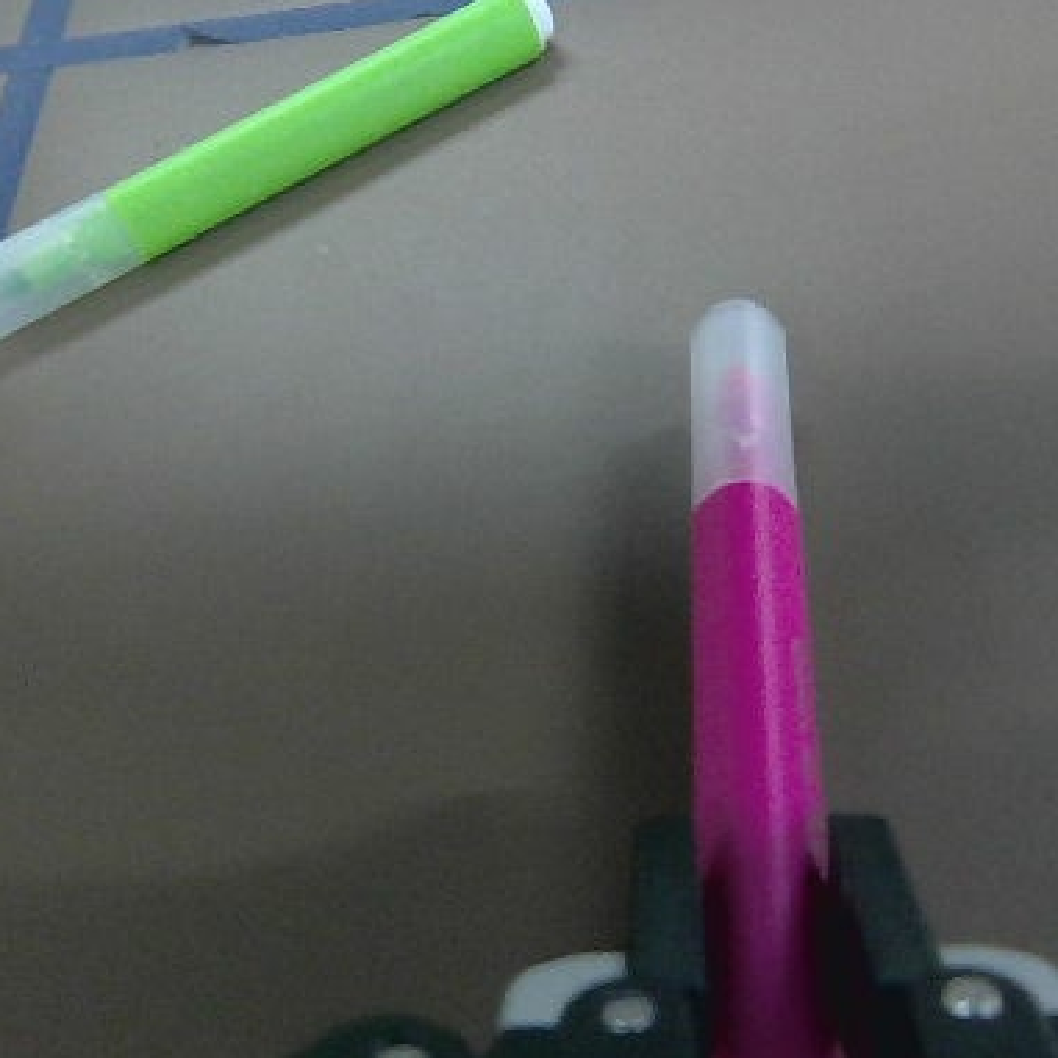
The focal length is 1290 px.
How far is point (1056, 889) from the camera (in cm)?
16.7
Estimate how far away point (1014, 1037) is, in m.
0.103
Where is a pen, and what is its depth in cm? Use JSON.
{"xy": [40, 267], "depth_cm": 23.7}
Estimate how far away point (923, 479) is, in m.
0.206
